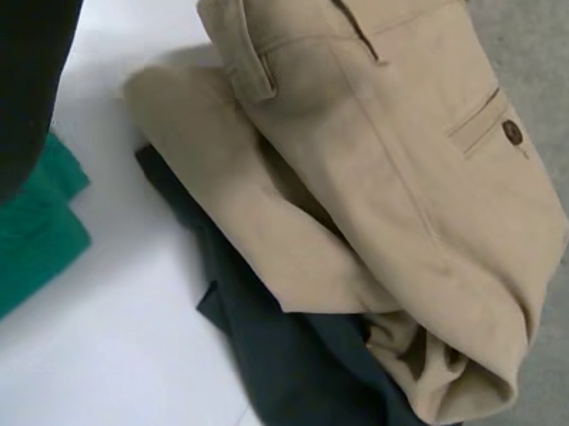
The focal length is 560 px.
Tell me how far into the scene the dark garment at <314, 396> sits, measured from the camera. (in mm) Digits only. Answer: 270
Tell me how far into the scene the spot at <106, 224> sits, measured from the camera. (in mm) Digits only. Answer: 241
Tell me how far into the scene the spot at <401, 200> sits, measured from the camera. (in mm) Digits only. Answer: 236
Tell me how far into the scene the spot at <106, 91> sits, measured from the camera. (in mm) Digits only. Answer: 264
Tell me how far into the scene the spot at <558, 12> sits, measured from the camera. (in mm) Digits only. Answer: 530
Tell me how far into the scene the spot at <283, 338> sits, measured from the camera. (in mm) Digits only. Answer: 262
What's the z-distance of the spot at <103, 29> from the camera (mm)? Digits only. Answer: 276
